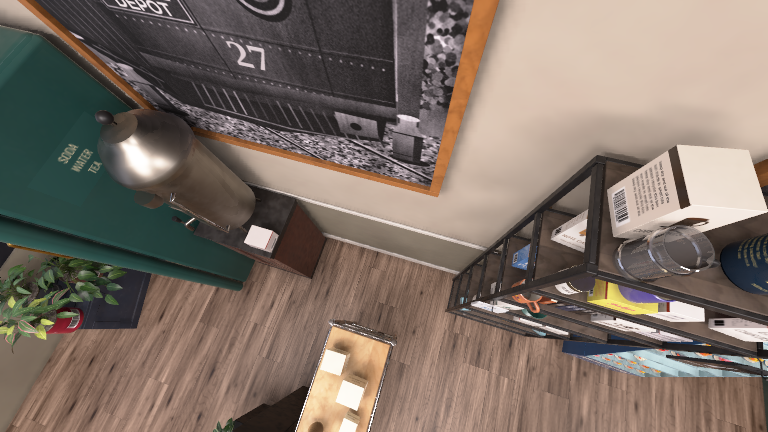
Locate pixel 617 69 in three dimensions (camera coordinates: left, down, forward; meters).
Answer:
(-0.396, -0.248, 0.513)

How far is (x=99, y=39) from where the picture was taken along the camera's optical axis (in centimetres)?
86.2

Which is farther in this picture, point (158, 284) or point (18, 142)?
point (158, 284)

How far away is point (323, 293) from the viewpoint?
7.730 feet

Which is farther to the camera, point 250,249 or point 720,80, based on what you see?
point 250,249

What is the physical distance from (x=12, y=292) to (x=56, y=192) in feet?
4.767

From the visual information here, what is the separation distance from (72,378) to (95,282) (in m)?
1.020

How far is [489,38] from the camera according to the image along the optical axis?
1.740ft

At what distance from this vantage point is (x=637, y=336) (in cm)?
104.2

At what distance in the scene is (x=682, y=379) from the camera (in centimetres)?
205.6

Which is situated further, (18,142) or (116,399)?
(116,399)

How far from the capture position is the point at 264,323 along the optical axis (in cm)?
230.0

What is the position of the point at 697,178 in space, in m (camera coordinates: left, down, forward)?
(-0.453, -0.054, 0.438)

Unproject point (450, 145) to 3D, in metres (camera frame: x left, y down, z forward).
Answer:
(-0.176, -0.186, 0.800)

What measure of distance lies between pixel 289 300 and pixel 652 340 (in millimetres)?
2123

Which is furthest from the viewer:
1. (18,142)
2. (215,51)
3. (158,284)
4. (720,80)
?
(158,284)

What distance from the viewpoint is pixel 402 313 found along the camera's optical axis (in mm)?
2280

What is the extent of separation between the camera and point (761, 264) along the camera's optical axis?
49.0 cm

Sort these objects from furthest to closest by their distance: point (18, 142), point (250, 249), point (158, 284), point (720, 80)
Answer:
1. point (158, 284)
2. point (250, 249)
3. point (18, 142)
4. point (720, 80)

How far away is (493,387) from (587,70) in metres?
2.158

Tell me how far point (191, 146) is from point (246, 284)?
5.228 ft

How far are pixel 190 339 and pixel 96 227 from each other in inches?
57.16

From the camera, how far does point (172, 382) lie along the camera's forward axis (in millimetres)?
2190
